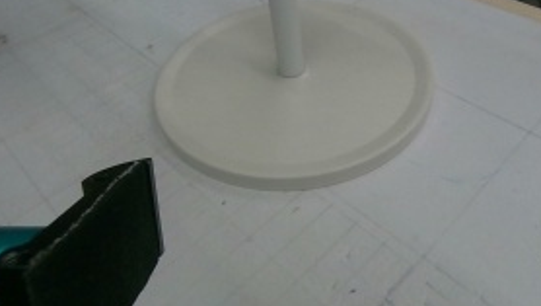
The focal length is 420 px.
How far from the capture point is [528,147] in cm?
25.4

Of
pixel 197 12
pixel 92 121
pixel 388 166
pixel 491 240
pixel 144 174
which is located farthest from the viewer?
pixel 197 12

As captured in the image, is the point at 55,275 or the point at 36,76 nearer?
the point at 55,275

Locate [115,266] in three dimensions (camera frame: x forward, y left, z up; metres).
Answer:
(0.076, 0.027, -0.020)

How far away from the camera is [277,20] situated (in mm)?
283

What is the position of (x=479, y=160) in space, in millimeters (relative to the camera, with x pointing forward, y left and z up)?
(251, -130, -5)

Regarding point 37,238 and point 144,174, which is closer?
point 37,238

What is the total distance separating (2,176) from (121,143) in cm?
7.9

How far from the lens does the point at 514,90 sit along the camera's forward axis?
289 mm

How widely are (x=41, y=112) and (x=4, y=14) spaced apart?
187mm

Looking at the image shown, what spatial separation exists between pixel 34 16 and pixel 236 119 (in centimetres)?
28.9

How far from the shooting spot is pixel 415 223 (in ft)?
0.750

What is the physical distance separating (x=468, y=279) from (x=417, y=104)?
12.1 cm

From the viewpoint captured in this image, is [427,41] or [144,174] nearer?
[144,174]

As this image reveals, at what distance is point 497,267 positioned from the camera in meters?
0.205

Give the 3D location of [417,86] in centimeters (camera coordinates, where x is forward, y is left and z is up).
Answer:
(28.8, -10.3, 4.6)

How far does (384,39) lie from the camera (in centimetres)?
33.0

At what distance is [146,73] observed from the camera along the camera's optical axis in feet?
1.175

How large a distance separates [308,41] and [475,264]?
21.1 cm

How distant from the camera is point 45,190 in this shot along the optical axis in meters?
0.283

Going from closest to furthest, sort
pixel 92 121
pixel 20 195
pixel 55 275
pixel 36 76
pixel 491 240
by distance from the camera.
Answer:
1. pixel 55 275
2. pixel 491 240
3. pixel 20 195
4. pixel 92 121
5. pixel 36 76

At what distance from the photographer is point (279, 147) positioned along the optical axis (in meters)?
0.267

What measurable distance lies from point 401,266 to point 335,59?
16.9 centimetres
